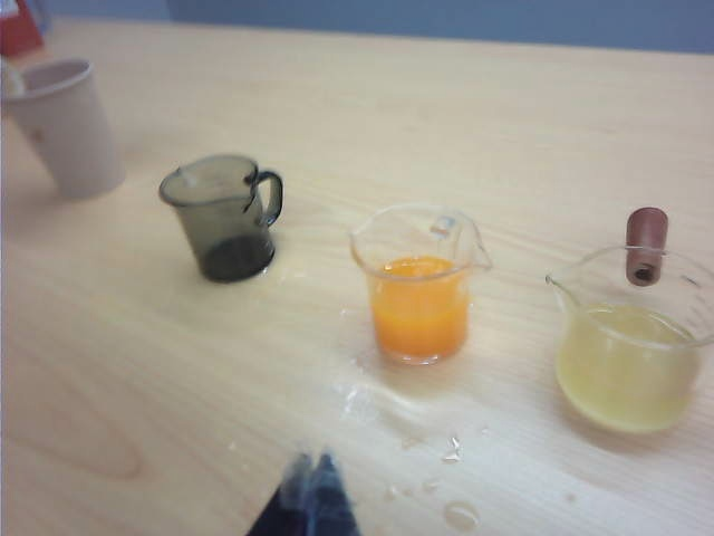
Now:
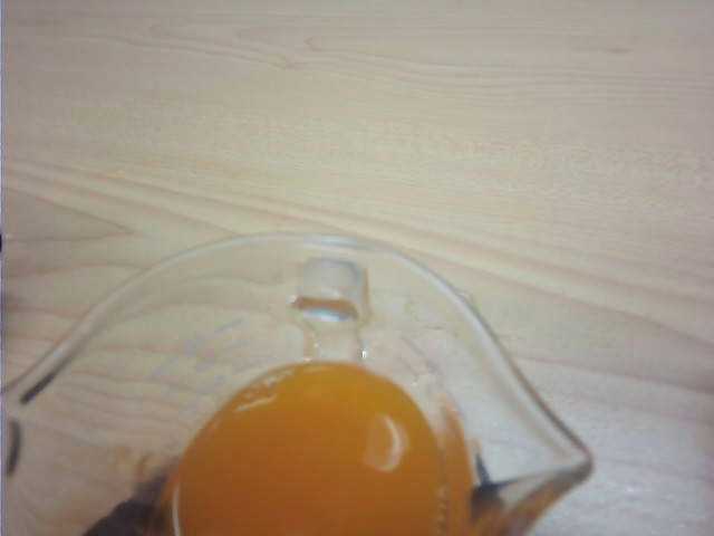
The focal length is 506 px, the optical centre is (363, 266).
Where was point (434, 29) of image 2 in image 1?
[500, 111]
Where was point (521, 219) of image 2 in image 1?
[526, 218]
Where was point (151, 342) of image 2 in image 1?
[345, 257]
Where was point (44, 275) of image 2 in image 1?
[293, 227]
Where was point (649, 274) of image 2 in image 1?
[581, 245]
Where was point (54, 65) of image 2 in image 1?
[269, 120]
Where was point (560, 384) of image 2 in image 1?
[525, 281]
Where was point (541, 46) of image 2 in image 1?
[564, 127]
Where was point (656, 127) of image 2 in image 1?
[613, 179]
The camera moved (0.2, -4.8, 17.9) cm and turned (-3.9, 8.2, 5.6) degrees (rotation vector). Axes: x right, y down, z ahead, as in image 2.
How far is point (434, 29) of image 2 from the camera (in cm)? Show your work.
Same point in image 1: (500, 111)
Lens distortion: small
With the camera's turn undone = (500, 111) rotated by (3.9, -8.2, -5.6) degrees = (410, 68)
Parallax in y = 68 - 29 = 39 px
Pixels from centre = 68 - 266 = -198 px
Depth = (focal length * move down - pixels from centre * move ahead) / parallax = (506 * (-4.8) - (-198) * 17.9) / 39 = (-2428.8 - (-3544.2)) / 39 = 1115.4 / 39 = 28.6 cm
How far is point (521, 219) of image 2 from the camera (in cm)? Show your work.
Same point in image 1: (526, 218)
Lens distortion: small
With the camera's turn undone = (526, 218) rotated by (3.9, -8.2, -5.6) degrees = (443, 173)
Parallax in x = 443 - 521 = -78 px
Pixels from centre = 443 - 363 = 80 px
Depth = (focal length * move right - pixels from centre * move ahead) / parallax = (506 * 0.2 - 80 * 17.9) / (-78) = (101.2 - 1432) / (-78) = -1330.8 / (-78) = 17.1 cm
